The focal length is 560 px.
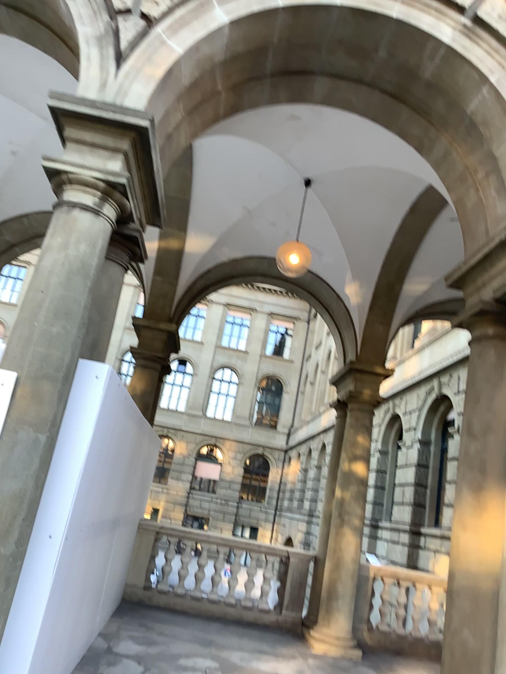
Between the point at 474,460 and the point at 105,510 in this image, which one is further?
the point at 105,510

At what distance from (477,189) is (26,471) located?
3.72 m

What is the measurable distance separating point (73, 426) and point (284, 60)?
10.1 feet

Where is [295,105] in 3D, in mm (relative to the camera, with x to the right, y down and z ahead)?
(370, -1930, 4812)

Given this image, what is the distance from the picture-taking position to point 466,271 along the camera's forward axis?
438 cm

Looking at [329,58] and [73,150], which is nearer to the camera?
[73,150]

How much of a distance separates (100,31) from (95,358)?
212 cm

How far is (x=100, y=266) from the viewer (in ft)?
12.2

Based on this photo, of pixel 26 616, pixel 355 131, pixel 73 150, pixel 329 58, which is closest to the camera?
pixel 26 616

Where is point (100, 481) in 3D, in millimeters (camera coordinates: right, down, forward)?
(-1077, 1079, 3971)

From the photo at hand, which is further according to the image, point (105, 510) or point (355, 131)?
point (355, 131)

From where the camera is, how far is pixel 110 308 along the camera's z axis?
12.8 ft

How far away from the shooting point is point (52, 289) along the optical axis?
3111mm

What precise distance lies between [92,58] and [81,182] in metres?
0.93

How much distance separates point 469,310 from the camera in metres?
4.24

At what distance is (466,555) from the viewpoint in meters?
3.62

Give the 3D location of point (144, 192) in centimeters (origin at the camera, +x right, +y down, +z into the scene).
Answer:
(-73, -93, 380)

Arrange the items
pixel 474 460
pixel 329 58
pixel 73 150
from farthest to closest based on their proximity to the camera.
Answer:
pixel 329 58 → pixel 474 460 → pixel 73 150

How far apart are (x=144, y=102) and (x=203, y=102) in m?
0.89

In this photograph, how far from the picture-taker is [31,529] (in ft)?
10.0

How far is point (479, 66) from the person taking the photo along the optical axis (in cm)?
379

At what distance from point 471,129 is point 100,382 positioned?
126 inches

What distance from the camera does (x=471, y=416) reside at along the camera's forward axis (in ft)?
12.8
